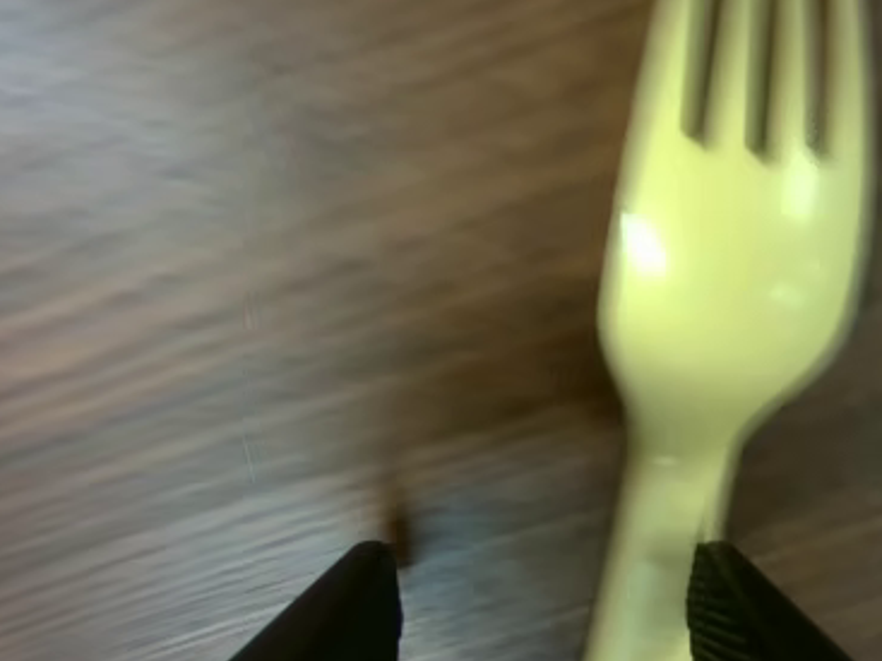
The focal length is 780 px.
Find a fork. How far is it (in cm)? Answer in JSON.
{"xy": [739, 229], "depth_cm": 7.8}
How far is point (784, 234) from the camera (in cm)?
7.8
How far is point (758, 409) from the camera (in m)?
0.087
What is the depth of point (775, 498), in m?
0.101
